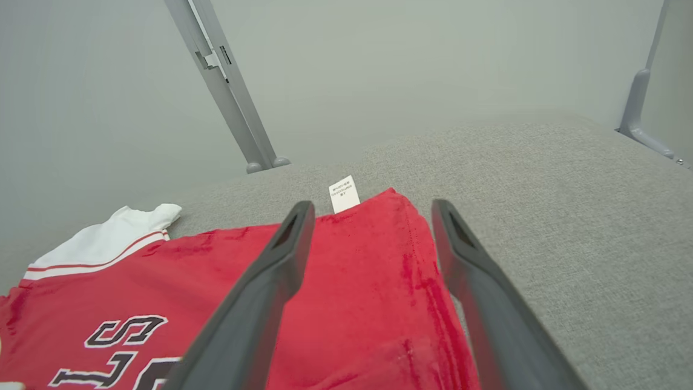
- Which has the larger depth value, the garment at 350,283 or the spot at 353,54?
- the spot at 353,54
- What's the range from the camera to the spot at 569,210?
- 24.6cm
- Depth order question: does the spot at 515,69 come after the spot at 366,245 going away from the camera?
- yes
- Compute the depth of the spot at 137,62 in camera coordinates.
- 61.2cm
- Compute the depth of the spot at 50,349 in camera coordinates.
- 24.8cm
